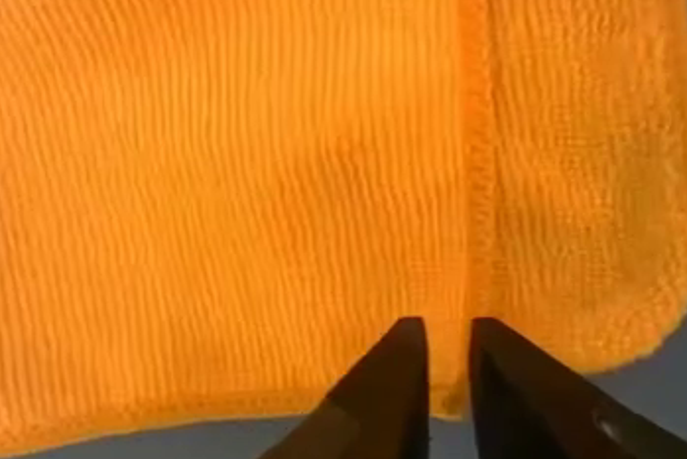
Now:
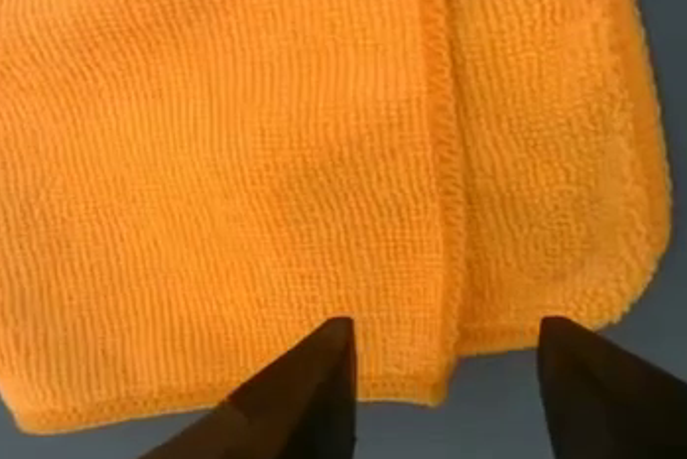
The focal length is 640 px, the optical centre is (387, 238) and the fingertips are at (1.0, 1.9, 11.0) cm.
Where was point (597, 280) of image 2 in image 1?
[630, 310]
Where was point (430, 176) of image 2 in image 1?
[457, 167]
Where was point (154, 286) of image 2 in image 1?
[130, 285]
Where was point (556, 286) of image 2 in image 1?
[584, 314]
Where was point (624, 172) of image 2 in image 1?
[668, 198]
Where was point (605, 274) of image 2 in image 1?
[639, 305]
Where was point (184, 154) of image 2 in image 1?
[171, 134]
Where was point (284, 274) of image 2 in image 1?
[282, 274]
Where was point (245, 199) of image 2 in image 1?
[241, 188]
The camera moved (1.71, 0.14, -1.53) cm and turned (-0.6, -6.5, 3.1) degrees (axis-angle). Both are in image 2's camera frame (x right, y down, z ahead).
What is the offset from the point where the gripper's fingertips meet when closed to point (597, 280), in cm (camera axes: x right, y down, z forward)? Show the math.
Same point in image 1: (630, 310)
Lens distortion: small
Corrected for the turn = (630, 310) rotated by (0.6, 6.5, -3.1) degrees = (720, 291)
Disparity in x = 720 - 597 = 123 px
Pixels from centre = 720 - 387 = 333 px
Depth = (focal length * move right - pixels from centre * move ahead) / disparity = (640 * 1.71 - 333 * (-1.53)) / 123 = (1094.4 - (-509.49)) / 123 = 1603.89 / 123 = 13.0 cm
Right of the camera = (x - centre x) * depth / focal length = (597 - 387) * 13.0 / 640 = 4.3 cm
Down from the camera = (y - centre y) * depth / focal length = (280 - 238) * 13.0 / 640 = 0.9 cm
Offset = (right, down, depth) - fingertips = (4.3, 0.9, 13.0) - (1.0, 1.9, 11.0) = (3.3, -1.0, 2.0) cm
Between the fingers? no
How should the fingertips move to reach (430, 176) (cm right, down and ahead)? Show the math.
Same point in image 1: (457, 167)
Lens distortion: small
Corrected for the turn = (457, 167) rotated by (0.6, 6.5, -3.1) degrees = (528, 153)
Disparity in x = 528 - 430 = 98 px
Pixels from centre = 528 - 387 = 141 px
Depth = (focal length * move right - pixels from centre * move ahead) / disparity = (640 * 1.71 - 141 * (-1.53)) / 98 = (1094.4 - (-215.73)) / 98 = 1310.13 / 98 = 13.4 cm
Right of the camera = (x - centre x) * depth / focal length = (430 - 387) * 13.4 / 640 = 0.9 cm
Down from the camera = (y - centre y) * depth / focal length = (176 - 238) * 13.4 / 640 = -1.3 cm
Offset = (right, down, depth) - fingertips = (0.9, -1.3, 13.4) - (1.0, 1.9, 11.0) = (-0.1, -3.2, 2.4) cm
Between the fingers? no
